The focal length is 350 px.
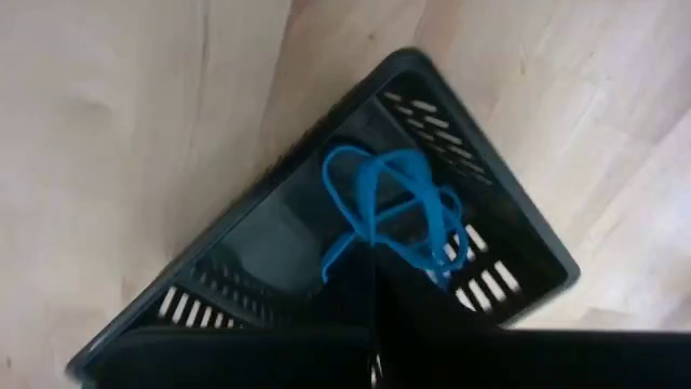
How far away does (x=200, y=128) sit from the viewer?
14.0cm

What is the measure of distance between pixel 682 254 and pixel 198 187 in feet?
0.926

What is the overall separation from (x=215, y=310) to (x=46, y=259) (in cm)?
8.2

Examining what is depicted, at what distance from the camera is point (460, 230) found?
6.20 inches

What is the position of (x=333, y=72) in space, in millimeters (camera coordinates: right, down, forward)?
(-4, -48, 136)

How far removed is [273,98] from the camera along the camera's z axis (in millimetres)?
138

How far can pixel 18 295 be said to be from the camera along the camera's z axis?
169mm

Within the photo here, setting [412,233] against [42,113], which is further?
[412,233]

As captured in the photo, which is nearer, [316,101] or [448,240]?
[316,101]

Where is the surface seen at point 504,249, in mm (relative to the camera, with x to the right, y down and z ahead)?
(69, 22, 149)

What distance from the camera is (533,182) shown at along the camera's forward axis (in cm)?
17.3

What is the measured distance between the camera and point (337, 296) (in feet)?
0.228

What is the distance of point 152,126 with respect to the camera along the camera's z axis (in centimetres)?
13.7

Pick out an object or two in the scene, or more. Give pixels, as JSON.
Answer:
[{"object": "black mesh tray", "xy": [270, 259]}]

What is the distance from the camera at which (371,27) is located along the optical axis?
12.9 centimetres

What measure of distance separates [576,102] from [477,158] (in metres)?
0.077

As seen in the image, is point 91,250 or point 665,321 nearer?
point 91,250
